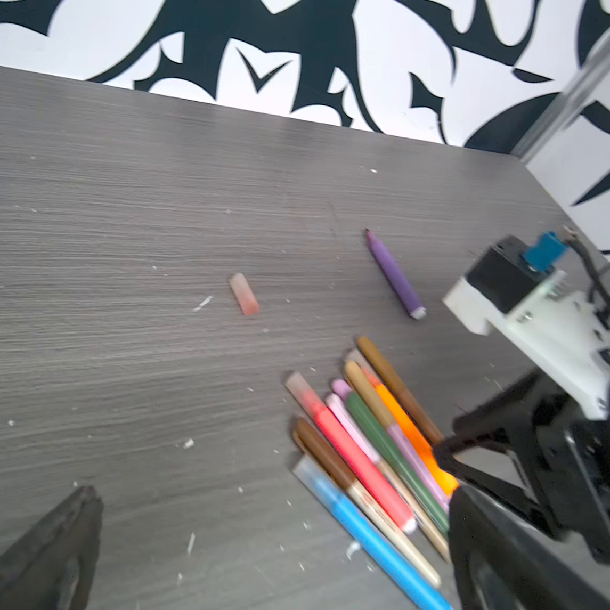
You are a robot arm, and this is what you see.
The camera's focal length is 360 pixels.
**Advance the TCP 40 cm along its approach direction: would it remain short of the pale pinkish pen cap located at (x=237, y=283)? True or false?**
False

**Which way is the pale pinkish pen cap located at (x=237, y=283) from the fingertips, left or right, and how far? (in centimetres) Just the number. Use signs: + is right.**
-2.7

**gripper to the purple pen located at (x=380, y=251): go left or go right?**
right

